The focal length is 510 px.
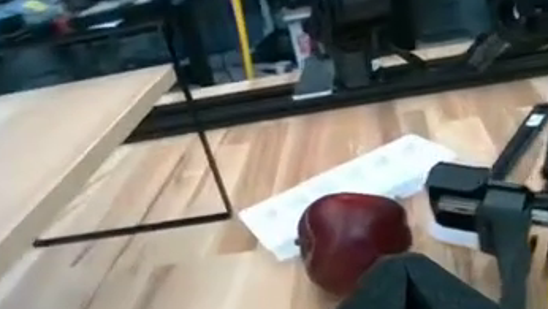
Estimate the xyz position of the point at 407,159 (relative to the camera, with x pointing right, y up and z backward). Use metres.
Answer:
(0.125, -0.004, -0.468)

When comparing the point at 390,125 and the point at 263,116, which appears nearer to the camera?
the point at 390,125

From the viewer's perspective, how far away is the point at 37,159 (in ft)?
1.049

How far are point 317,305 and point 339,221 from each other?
0.232 feet

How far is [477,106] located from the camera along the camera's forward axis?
0.575m

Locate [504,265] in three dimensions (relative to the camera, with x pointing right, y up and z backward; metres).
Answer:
(0.125, -0.060, -0.262)

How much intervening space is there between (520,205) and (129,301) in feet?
1.022

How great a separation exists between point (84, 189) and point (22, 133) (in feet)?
0.943

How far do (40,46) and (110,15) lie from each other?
32.3 centimetres

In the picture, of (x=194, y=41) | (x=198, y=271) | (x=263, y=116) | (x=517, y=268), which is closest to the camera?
(x=517, y=268)

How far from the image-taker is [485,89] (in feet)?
1.999

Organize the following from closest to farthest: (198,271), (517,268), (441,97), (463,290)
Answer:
1. (463,290)
2. (517,268)
3. (198,271)
4. (441,97)

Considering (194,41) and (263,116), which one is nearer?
(263,116)

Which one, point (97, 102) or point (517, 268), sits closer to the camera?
point (517, 268)

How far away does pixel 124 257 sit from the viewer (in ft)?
1.595

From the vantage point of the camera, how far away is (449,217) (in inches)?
11.16

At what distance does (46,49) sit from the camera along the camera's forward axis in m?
2.174

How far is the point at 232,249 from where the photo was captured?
1.471 feet

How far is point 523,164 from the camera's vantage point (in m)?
0.440

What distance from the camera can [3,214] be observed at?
0.857 ft

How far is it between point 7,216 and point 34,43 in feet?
6.455

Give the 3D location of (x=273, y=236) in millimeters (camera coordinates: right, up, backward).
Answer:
(0, -67, -415)

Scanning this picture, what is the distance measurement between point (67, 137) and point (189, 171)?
27.8 centimetres
